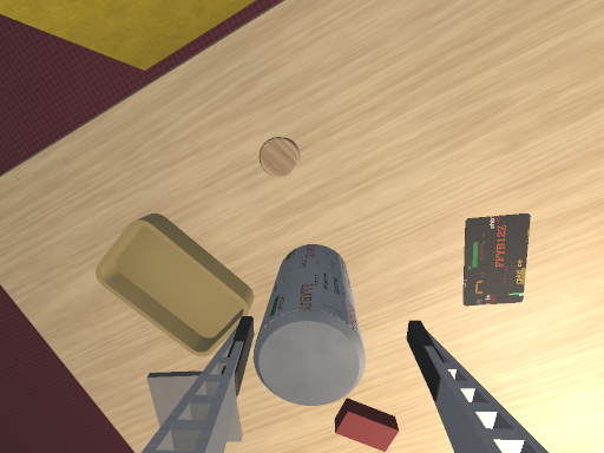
depth at the block located at (x=366, y=425)	31.7cm
the cylinder located at (x=278, y=156) left/right of gripper	Left
axial distance tip to the cylinder located at (x=278, y=156)	14.1cm
planar fingertip move to the can located at (x=310, y=330)	Left by 0.7cm / down by 3.1cm
hand move to pixel (x=490, y=207)	Right by 14.8cm / up by 1.0cm / forward by 15.7cm
axial distance tip to the tray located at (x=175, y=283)	16.1cm
Image up/down needed from the tool axis for the block located at (x=366, y=425)	Down
